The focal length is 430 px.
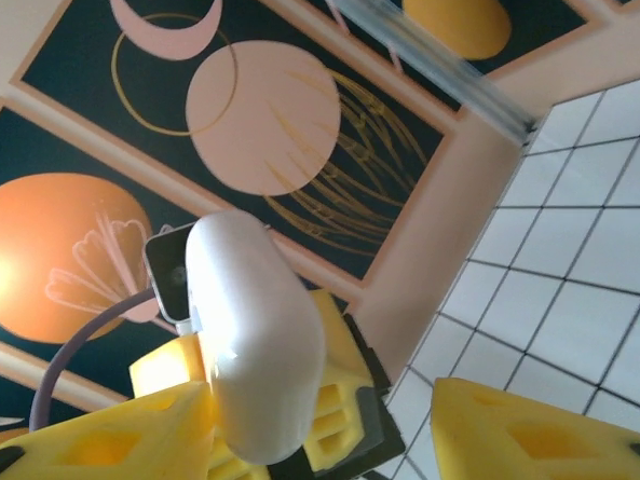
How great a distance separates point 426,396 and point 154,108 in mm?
598

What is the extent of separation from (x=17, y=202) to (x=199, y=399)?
68.4cm

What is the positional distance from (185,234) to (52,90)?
586mm

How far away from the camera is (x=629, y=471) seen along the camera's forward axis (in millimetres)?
56

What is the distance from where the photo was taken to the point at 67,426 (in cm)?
6.9

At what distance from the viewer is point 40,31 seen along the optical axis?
619 mm

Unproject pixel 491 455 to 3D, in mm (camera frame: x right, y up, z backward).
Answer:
(25, -32, -62)

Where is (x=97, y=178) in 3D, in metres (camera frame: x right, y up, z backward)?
(-0.339, 0.094, -0.642)

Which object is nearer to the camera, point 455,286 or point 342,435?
point 342,435

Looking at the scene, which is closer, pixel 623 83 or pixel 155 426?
pixel 155 426

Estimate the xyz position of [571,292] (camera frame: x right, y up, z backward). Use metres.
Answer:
(0.291, -0.061, -0.493)

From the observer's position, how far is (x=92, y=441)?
0.069 m

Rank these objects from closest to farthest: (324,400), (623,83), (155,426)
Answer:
1. (155,426)
2. (324,400)
3. (623,83)

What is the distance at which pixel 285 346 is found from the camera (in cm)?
7.7

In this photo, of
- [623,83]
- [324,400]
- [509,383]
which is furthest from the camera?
[623,83]

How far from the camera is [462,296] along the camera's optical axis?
668 millimetres

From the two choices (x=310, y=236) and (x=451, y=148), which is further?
(x=451, y=148)

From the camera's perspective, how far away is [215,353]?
8.2 centimetres

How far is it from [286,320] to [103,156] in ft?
2.188

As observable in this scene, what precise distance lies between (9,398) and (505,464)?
77.1 centimetres

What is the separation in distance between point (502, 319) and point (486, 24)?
435 millimetres

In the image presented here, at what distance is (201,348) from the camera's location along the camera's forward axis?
0.349 feet

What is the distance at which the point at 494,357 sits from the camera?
54.2cm
